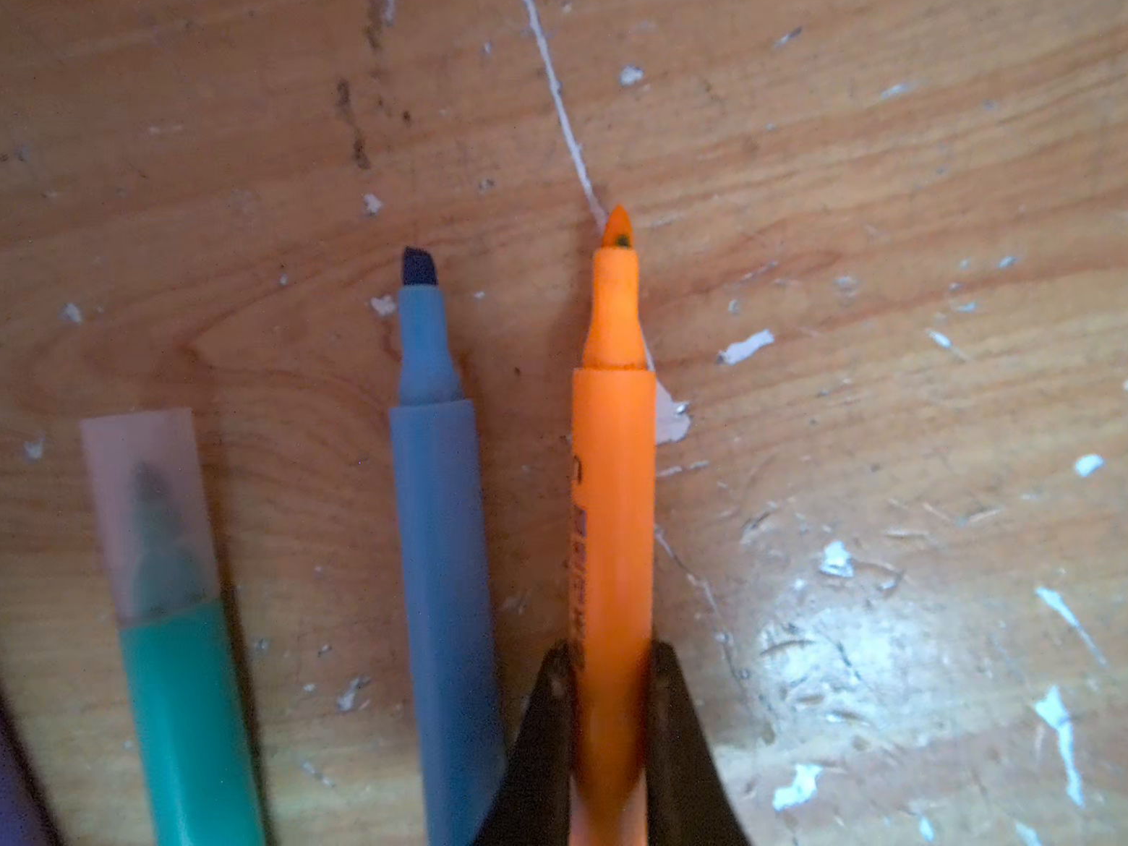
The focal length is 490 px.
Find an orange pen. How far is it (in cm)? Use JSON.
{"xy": [615, 383], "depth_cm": 8.0}
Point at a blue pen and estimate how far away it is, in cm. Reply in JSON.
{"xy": [432, 419], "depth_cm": 8.5}
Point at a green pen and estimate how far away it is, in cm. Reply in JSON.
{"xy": [143, 455], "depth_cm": 8.7}
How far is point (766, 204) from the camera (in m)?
0.093
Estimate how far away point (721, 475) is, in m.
0.096
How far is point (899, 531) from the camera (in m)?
0.095
